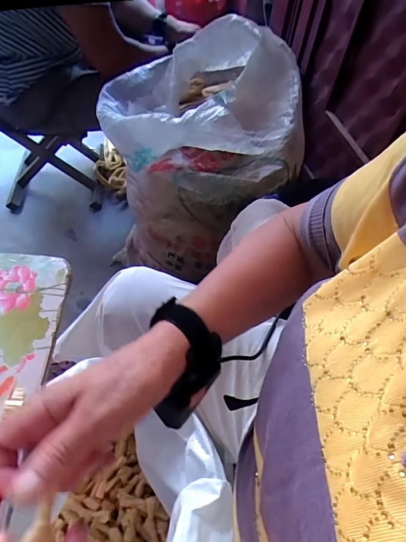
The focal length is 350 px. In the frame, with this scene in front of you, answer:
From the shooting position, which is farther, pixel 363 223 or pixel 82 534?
pixel 363 223

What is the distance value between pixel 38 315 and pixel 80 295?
60.9cm

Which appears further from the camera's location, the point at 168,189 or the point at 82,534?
the point at 168,189

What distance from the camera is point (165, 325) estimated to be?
0.876 feet

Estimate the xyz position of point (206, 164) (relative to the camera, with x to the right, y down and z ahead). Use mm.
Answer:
(7, -231, 755)

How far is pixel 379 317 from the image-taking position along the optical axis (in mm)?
203

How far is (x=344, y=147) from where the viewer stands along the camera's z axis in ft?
3.559

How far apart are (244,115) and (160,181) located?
25.0 centimetres

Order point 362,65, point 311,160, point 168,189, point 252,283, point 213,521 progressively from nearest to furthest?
1. point 252,283
2. point 213,521
3. point 168,189
4. point 362,65
5. point 311,160

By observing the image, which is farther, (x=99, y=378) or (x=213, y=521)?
(x=213, y=521)

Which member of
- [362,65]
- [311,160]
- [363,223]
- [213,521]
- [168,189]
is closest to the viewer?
[363,223]

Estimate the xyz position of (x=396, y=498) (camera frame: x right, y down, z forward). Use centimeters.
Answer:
(8.5, 10.0, 15.3)

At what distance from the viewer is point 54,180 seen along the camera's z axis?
1201mm

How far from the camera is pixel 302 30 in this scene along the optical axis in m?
1.222

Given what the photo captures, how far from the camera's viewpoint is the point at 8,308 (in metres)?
0.409

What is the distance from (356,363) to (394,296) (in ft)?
0.146

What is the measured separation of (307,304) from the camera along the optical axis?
260 millimetres

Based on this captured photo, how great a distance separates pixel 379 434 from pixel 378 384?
2.8 centimetres

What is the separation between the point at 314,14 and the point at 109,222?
3.134 feet

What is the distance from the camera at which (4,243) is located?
108.3 cm

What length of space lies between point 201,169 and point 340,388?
599mm

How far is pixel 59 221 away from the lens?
1.151 metres

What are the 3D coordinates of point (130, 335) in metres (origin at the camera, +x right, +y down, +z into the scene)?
(-0.094, 0.083, 0.451)
